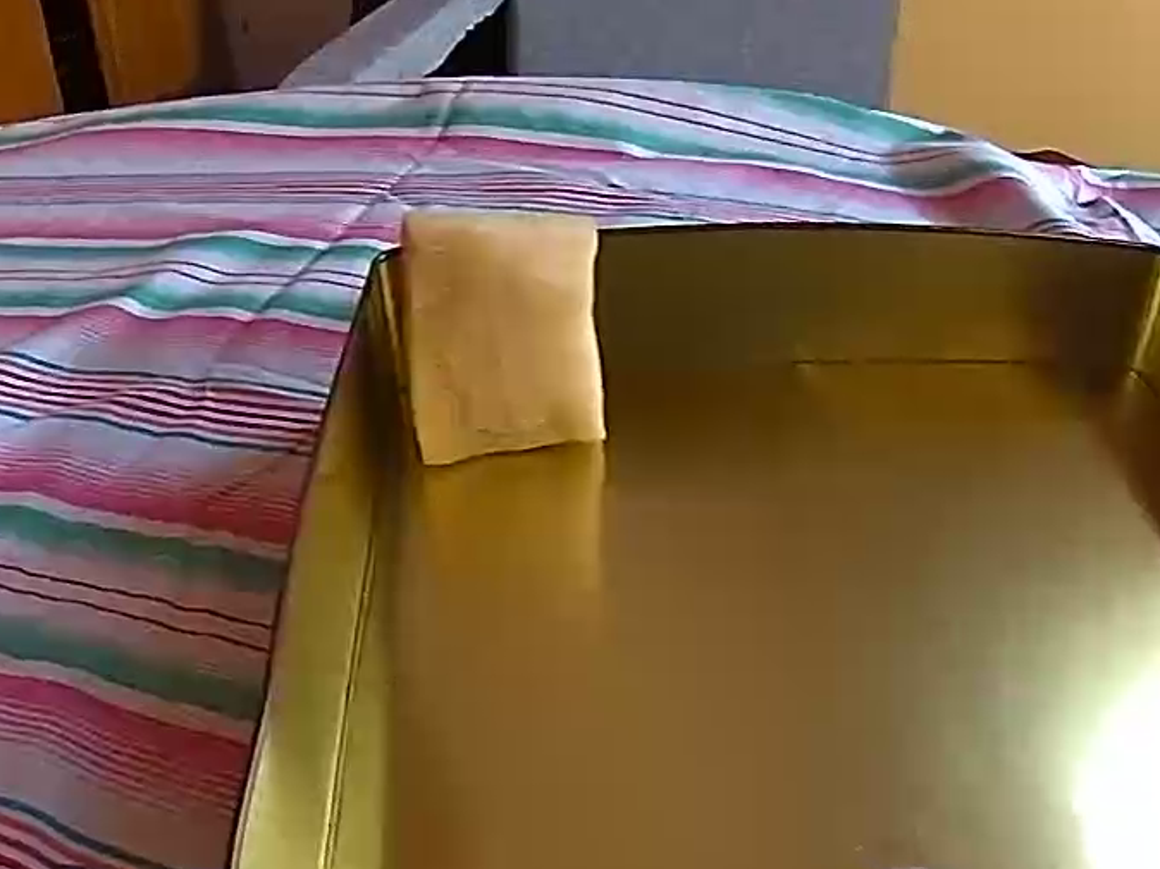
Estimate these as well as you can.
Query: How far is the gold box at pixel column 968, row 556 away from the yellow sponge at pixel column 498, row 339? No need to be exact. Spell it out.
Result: fifteen centimetres
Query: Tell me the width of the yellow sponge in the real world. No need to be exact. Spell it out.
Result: five centimetres
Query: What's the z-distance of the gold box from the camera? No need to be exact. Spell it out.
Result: twenty-seven centimetres
